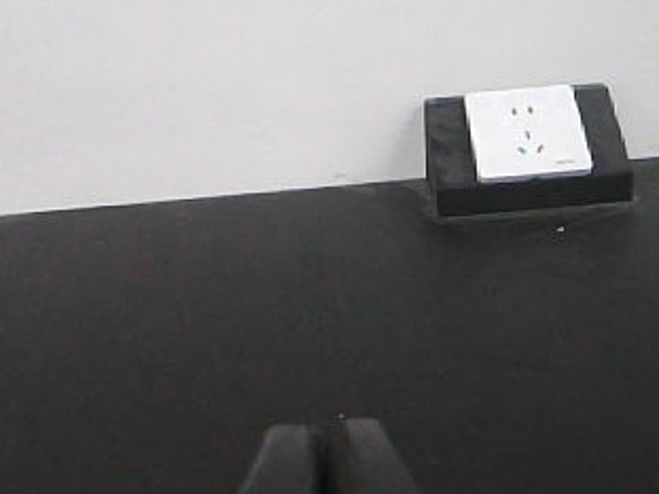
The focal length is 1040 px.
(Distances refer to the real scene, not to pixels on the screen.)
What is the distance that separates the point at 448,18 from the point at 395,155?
0.390ft

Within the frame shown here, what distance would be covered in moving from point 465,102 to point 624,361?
0.30 meters

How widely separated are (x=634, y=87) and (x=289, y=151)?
0.28 metres

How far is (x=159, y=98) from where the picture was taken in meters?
0.83

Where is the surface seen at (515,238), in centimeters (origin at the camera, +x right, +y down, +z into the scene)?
(13.2, -0.6, 73.4)

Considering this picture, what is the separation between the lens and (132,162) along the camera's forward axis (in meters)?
0.85

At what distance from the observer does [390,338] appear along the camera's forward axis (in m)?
0.62

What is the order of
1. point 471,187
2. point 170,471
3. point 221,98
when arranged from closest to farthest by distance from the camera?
point 170,471
point 471,187
point 221,98

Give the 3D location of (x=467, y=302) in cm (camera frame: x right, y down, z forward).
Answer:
(8.7, 3.4, 65.1)

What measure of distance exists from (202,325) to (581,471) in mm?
264

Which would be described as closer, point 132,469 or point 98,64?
point 132,469

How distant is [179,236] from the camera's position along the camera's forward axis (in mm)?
787

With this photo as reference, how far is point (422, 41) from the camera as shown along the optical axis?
2.675 feet

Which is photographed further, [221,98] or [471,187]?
[221,98]

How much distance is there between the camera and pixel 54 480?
51.4 centimetres

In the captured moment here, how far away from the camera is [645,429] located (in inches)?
20.20

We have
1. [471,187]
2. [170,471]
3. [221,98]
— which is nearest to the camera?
[170,471]

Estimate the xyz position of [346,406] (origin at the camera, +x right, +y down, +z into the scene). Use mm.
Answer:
(9, 84, 555)

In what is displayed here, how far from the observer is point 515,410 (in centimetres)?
53.6

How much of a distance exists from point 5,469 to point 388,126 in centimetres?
43.4

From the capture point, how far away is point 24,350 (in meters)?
0.64

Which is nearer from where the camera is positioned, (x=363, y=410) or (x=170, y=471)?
(x=170, y=471)

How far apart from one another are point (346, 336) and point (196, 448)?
13.1 cm
